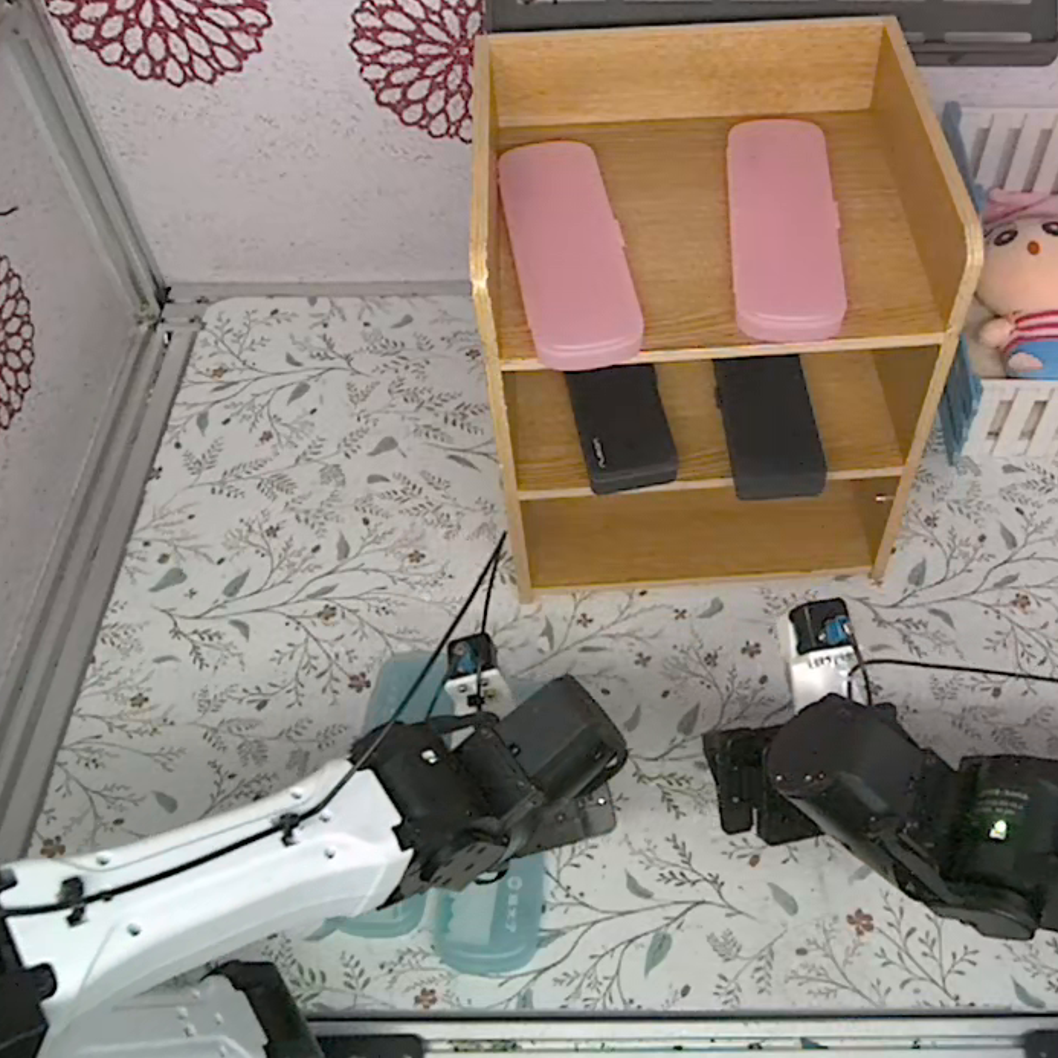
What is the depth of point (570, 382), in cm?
90.6
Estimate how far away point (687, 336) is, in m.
0.764
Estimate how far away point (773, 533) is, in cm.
101.2
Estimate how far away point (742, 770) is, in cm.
71.9
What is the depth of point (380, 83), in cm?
109.0
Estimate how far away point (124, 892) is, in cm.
47.1
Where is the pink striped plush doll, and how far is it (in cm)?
(1041, 257), 105.0 cm
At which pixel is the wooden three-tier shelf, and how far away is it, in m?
(713, 267), 0.802 m
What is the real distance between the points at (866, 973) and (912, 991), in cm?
3.3
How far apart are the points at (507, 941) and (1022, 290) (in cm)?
70.9
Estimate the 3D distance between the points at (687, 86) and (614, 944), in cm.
64.6
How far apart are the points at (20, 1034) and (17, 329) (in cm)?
77.8
